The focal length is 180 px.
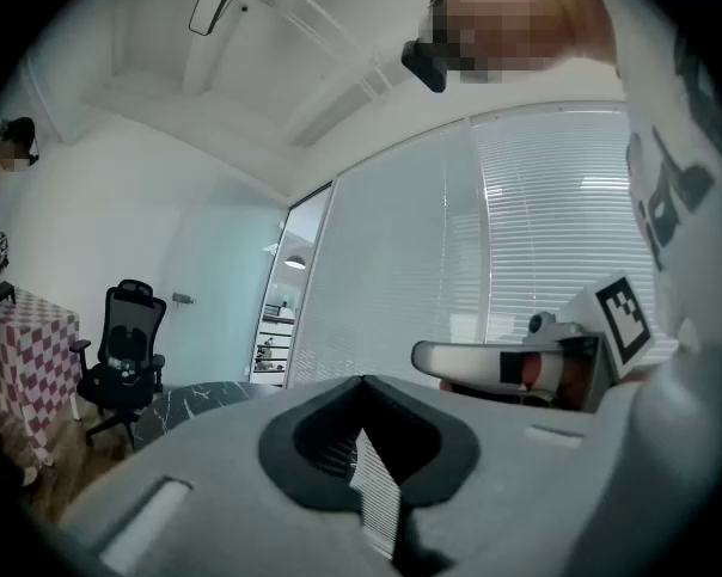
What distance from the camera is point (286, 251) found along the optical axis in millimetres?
2908

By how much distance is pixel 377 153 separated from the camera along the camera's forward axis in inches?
47.08

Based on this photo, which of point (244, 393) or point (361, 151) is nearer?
point (244, 393)

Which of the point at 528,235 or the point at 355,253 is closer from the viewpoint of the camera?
the point at 528,235

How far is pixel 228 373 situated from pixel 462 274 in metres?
2.270

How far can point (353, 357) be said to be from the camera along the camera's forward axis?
0.863 meters

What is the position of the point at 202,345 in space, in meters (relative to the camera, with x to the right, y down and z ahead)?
(-1.573, 0.566, 1.422)

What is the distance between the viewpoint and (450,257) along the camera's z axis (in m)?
0.684

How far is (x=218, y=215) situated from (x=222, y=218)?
2.18 inches

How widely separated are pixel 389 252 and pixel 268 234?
1671 millimetres

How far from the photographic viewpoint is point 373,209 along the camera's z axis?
3.447 feet

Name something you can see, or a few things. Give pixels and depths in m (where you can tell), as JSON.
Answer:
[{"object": "blind wall", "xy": [459, 251], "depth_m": 0.661}, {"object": "chair", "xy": [124, 345]}]

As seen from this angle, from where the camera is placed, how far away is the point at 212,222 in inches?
57.82

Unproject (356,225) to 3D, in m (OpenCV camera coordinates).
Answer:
(-0.027, -0.403, 1.113)

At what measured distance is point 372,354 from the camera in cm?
80.1

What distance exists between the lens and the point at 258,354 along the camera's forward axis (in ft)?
7.161

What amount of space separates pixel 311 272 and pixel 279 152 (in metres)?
1.939

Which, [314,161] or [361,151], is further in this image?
[314,161]
